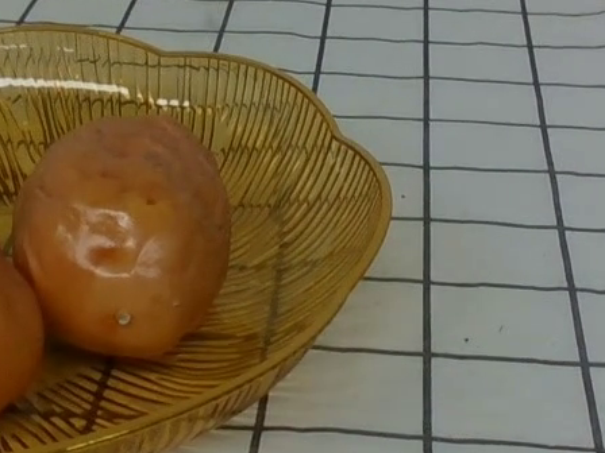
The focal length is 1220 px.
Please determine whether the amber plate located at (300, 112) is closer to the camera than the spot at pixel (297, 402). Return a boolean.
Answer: false
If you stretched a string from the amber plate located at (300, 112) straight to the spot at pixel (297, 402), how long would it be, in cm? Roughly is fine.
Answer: It comes to 12 cm.
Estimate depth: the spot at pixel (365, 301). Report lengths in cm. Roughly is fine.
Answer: Approximately 40 cm.
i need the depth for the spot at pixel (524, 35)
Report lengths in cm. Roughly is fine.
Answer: 59 cm, roughly.
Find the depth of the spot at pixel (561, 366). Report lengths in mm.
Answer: Approximately 375 mm.
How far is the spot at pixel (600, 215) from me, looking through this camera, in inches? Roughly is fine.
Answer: Somewhere near 18 in.
